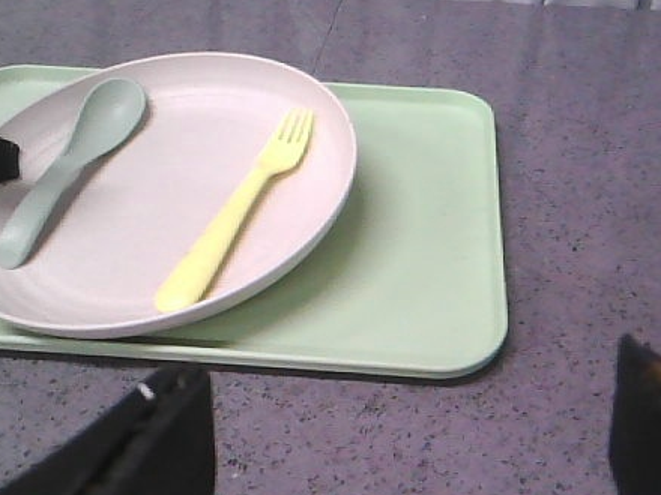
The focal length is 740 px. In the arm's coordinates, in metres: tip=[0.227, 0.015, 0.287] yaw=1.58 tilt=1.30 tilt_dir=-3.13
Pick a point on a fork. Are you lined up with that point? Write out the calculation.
Fork: at (236, 212)
Where the gripper would land if it went straight down: below the image
Gap right in the image ≈ -0.097 m
Gap up in the image ≈ 0.270 m
Image right, in the arm's axes = (cos(yaw), sin(yaw)) = (cos(1.58), sin(1.58)) = (-0.009, 1.000)
Image up, in the arm's axes = (-sin(yaw), cos(yaw)) = (-1.000, -0.009)
Move = gap right * image right + gap up * image up = -0.097 * (-0.009, 1.000) + 0.270 * (-1.000, -0.009) = (-0.269, -0.099) m
Goal = tip + move = (0.227, 0.015) + (-0.269, -0.099) = (-0.042, -0.084) m
Distance to move = sqrt((-0.269)^2 + (-0.099)^2) = 0.287 m
Lined up (within 0.02 m)? 0.287 >= 0.02, so no
